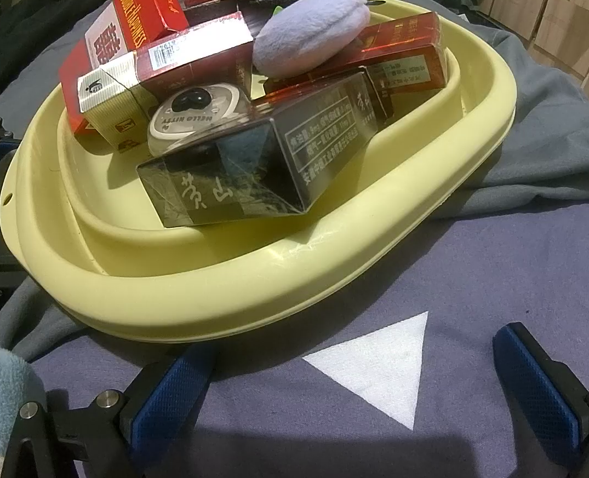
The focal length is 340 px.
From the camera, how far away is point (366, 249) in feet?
0.271

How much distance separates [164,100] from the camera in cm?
13.9

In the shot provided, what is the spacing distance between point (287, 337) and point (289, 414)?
2.5 cm

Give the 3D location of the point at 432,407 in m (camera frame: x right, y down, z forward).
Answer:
(0.040, 0.053, 0.090)

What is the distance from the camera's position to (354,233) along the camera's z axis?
0.081 metres

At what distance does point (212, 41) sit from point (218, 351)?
0.123m

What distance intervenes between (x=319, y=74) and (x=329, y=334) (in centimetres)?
10.1

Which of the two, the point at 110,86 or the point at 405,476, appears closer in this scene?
the point at 405,476

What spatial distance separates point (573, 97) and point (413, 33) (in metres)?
0.148

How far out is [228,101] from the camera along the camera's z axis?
0.421ft

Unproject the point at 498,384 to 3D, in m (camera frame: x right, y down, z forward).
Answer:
(0.064, 0.048, 0.089)

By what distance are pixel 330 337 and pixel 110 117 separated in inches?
5.21

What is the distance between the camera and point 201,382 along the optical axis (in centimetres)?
9.6

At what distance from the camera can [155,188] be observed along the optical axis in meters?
0.095

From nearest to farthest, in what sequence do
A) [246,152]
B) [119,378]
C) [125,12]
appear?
[246,152] < [119,378] < [125,12]

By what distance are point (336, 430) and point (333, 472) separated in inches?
0.54

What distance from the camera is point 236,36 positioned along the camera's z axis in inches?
5.07

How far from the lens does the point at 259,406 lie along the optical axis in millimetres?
96

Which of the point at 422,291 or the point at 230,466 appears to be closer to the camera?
the point at 230,466

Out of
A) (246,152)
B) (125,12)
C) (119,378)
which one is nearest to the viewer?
(246,152)

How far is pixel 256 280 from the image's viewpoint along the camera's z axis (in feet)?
0.254

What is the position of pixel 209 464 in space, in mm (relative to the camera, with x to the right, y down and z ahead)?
(-28, 67, 84)

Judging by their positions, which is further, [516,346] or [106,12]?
[106,12]
